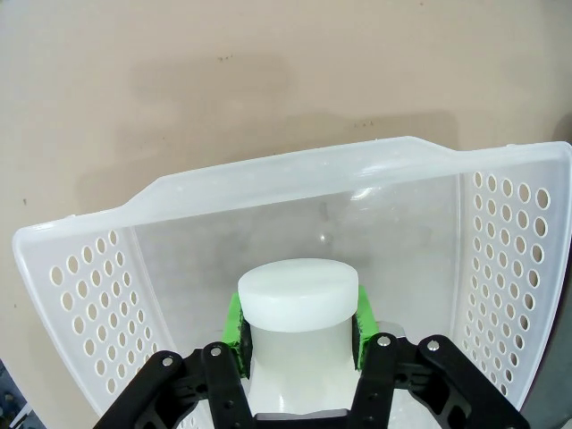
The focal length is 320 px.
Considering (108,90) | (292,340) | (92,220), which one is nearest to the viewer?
(92,220)

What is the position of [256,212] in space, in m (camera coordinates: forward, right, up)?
(0.160, -0.015, 0.003)

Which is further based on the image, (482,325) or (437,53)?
(482,325)

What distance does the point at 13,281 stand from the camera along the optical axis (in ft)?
0.57

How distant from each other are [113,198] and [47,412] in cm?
25.8

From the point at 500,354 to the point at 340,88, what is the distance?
162mm

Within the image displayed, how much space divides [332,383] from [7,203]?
0.733 feet

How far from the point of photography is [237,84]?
0.14m

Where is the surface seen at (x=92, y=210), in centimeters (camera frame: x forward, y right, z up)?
(16.1, -11.0, 0.5)

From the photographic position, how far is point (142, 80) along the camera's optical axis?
5.58 inches

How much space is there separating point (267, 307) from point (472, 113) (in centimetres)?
14.2

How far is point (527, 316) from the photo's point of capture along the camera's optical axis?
0.374ft

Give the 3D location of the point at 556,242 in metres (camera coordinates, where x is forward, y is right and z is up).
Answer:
(0.093, 0.104, -0.009)

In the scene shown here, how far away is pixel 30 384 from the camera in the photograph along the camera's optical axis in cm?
20.7

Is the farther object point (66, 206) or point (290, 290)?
point (66, 206)

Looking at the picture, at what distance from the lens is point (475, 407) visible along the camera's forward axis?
7.0 cm

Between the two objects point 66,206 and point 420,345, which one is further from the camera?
point 66,206

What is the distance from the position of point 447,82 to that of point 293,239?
11.5 centimetres

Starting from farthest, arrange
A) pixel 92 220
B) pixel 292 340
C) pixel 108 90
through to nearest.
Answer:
pixel 108 90 → pixel 292 340 → pixel 92 220

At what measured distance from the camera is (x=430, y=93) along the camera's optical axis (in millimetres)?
144

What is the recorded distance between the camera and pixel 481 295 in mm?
156

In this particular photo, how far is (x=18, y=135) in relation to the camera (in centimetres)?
14.6

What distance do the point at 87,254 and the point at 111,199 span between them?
0.140ft
